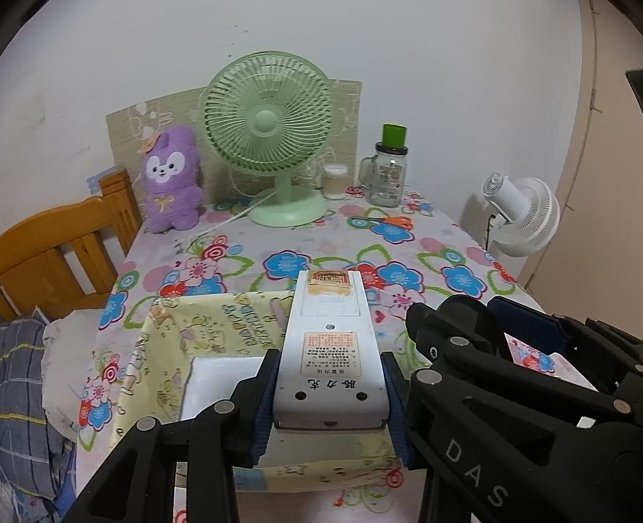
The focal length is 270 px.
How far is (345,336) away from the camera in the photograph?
12.1cm

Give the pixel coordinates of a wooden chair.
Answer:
[53,248]

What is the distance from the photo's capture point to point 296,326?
0.128 m

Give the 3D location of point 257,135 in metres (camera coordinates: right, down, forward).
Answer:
(-0.096, -0.190, 0.366)

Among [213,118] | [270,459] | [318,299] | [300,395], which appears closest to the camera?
[300,395]

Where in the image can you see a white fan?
[521, 212]

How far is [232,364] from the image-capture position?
26.3 cm

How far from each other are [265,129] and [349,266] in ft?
0.810

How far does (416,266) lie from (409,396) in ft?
1.249

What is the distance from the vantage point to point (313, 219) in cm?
53.0

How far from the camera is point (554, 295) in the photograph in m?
0.961

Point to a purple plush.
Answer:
(172,178)

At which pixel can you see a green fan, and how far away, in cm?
(268,126), 35.7 cm

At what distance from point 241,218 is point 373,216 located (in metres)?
0.274

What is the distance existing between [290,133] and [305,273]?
0.281 meters

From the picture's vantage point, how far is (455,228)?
53.6 cm

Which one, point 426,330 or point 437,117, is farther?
point 437,117

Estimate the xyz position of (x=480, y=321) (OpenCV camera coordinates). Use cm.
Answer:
(8.8, 3.1, 12.7)

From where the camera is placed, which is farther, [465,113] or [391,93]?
[465,113]

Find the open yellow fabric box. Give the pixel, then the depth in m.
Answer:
[220, 323], 0.242 m

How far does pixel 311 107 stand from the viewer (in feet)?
1.169

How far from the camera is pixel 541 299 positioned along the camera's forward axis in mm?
1047

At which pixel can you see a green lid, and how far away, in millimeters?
(394, 136), 504 millimeters
